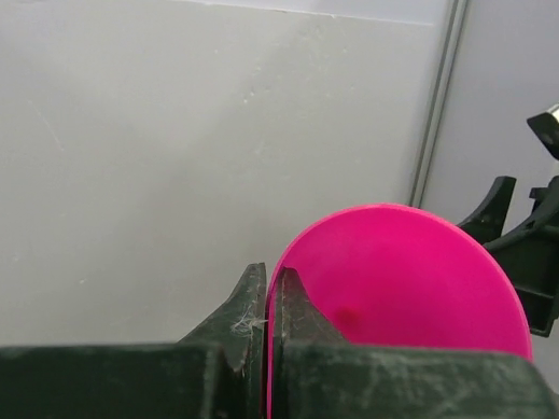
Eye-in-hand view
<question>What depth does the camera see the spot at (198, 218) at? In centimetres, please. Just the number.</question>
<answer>63.7</answer>
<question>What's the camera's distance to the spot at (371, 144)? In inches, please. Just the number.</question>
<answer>32.2</answer>
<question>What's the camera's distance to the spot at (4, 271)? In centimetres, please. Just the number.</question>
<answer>49.4</answer>
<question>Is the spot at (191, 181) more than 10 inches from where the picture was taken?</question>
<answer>yes</answer>
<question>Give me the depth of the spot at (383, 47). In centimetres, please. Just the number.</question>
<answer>74.6</answer>
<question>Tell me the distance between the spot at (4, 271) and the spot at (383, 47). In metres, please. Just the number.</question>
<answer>0.672</answer>
